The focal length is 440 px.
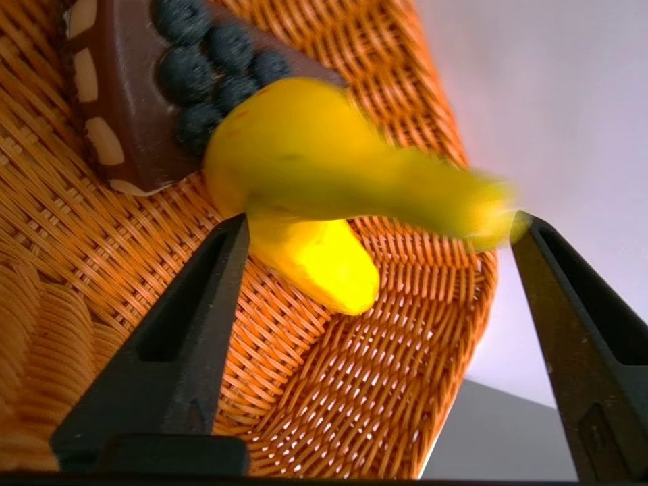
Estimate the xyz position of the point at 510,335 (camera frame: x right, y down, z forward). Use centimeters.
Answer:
(17.0, 8.5, 39.2)

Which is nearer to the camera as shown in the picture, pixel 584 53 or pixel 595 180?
pixel 584 53

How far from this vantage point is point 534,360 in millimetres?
411

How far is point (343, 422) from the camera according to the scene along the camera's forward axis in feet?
0.759

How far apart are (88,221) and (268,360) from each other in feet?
0.398

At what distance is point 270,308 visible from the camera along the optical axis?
24.3 centimetres

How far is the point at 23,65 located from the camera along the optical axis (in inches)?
5.89

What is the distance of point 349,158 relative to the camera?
4.61 inches

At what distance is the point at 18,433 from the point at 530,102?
0.868 ft

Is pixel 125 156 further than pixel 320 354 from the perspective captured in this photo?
No

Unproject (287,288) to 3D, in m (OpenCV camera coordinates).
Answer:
(-0.020, 0.026, 0.250)

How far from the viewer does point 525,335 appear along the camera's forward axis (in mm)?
379

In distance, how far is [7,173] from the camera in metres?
0.150

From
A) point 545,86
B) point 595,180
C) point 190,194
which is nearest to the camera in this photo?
point 190,194

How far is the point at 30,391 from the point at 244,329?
0.129 meters

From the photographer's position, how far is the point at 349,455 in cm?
21.8

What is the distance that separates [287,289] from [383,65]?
0.422 ft
